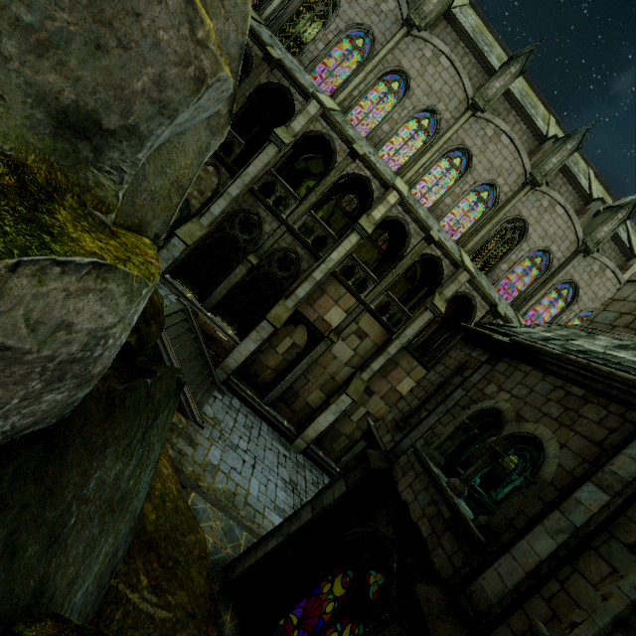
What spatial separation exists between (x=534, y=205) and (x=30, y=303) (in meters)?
26.2

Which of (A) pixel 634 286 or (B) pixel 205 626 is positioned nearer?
(B) pixel 205 626

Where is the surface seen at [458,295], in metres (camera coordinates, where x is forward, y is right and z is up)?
(18.83, 8.33, 1.32)

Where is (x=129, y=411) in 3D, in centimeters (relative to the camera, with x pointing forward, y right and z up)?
(335, -198, -99)

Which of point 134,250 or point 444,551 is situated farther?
point 444,551

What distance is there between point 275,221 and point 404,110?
1097 centimetres

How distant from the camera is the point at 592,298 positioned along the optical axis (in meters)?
22.5

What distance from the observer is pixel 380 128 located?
19.5 metres

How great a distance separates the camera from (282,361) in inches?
719

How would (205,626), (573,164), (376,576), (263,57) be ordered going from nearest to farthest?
(205,626) → (263,57) → (376,576) → (573,164)

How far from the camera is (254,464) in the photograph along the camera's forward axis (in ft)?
45.9

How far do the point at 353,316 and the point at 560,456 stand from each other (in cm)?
1337

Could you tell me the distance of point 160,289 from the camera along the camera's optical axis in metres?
15.3

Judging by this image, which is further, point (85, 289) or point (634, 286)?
point (634, 286)

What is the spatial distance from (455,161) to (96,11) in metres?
37.6

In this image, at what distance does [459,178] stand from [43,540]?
78.3ft

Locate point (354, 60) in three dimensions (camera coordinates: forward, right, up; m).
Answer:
(30.34, 3.46, 24.61)

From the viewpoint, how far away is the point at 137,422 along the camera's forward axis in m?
3.67

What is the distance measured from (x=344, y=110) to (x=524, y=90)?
1762 cm

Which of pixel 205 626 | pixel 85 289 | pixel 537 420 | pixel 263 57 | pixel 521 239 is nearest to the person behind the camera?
pixel 85 289

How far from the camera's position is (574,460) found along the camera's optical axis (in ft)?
16.0

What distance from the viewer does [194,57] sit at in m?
1.82

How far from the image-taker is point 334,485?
328 inches
